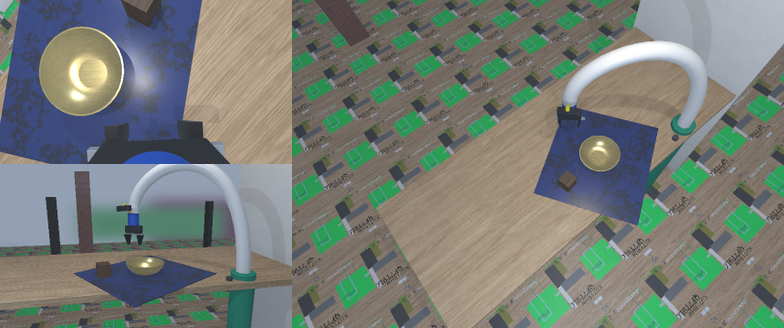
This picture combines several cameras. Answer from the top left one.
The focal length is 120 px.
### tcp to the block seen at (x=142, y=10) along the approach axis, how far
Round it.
~4 centimeters

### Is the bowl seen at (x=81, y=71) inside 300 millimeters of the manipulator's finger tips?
Yep

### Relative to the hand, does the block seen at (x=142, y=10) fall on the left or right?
Left

